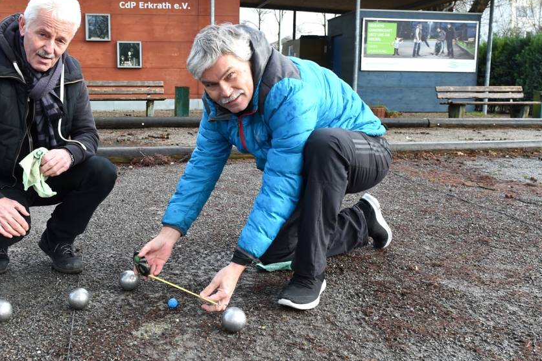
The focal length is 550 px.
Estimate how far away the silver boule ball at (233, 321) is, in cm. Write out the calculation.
Edges: (233, 306), (233, 332)
Actual size ~ 11.1 cm
Size in pixels = 332 - 306 = 26 px
Depth = focal length * actual size / size in pixels = 550 * 11.1 / 26 = 234.8 cm
